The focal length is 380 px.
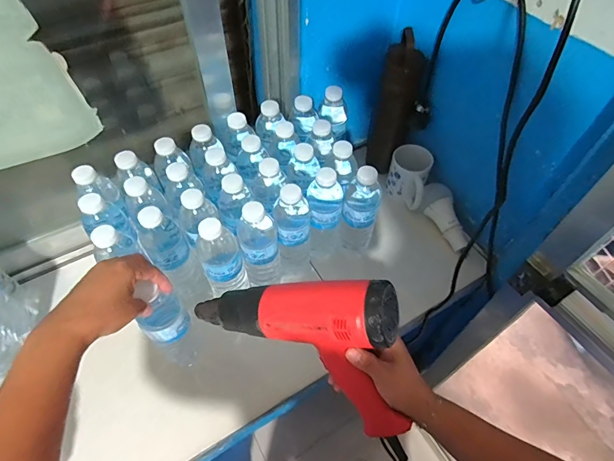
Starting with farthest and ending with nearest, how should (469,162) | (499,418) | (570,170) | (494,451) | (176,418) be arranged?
1. (499,418)
2. (469,162)
3. (176,418)
4. (570,170)
5. (494,451)

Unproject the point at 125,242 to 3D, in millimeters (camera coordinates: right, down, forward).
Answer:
(-277, 19, 580)

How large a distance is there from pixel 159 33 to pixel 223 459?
1.212 meters

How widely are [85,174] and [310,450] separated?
1.103 metres

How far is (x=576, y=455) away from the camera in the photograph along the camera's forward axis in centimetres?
131.2

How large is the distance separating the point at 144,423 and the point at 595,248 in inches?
60.23

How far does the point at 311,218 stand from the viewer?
61.3cm

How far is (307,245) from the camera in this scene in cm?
72.1

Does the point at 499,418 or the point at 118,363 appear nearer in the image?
the point at 118,363

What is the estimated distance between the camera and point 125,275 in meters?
0.397

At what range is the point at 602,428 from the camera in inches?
54.01

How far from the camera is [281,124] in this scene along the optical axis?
641 mm

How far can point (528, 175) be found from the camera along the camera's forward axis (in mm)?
587

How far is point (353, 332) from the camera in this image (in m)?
0.385

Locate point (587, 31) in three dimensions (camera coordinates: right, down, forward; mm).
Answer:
(325, -231, 435)

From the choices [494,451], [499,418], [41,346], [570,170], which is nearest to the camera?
[41,346]

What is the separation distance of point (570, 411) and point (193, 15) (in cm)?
175.2

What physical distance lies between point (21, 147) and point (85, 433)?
1.386 ft

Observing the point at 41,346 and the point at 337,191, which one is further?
the point at 337,191

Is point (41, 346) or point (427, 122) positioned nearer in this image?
point (41, 346)

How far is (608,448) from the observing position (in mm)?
1339

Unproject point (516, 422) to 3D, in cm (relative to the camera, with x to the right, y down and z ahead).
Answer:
(76.6, 70.1, 135.4)

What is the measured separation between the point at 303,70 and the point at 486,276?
508 mm
